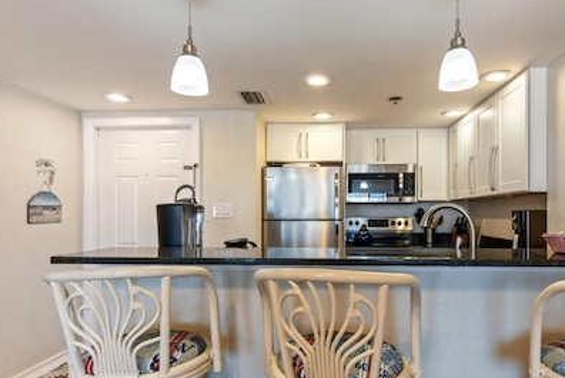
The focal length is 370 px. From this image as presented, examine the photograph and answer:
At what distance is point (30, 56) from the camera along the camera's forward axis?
7.44ft

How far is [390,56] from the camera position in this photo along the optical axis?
79.5 inches

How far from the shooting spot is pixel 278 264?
1280 mm

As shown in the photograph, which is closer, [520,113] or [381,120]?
[520,113]

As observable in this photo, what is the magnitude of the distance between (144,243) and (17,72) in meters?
1.53

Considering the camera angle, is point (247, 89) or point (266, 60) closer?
point (266, 60)

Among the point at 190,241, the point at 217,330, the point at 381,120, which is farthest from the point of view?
the point at 381,120

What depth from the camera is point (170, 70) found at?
239cm

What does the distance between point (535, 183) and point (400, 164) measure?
5.08ft

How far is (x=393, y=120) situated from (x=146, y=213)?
7.76 ft

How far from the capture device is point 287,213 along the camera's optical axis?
10.9 feet

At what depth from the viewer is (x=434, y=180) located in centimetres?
357

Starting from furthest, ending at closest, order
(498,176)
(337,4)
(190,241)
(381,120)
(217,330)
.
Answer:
(381,120) > (498,176) > (190,241) > (337,4) > (217,330)

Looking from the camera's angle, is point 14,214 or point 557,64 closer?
point 557,64

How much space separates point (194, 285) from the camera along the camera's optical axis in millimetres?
1501

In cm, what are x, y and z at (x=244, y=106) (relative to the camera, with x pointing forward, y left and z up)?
(308, 28, 65)

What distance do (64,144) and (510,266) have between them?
3325mm

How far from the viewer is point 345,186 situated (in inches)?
141

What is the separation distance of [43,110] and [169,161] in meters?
0.94

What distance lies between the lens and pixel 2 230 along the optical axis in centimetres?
262

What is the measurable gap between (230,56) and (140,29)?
1.51 ft

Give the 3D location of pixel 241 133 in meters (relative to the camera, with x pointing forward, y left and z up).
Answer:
(3.18, 0.32, 0.45)

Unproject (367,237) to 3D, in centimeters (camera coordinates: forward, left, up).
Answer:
(372, -89, -51)
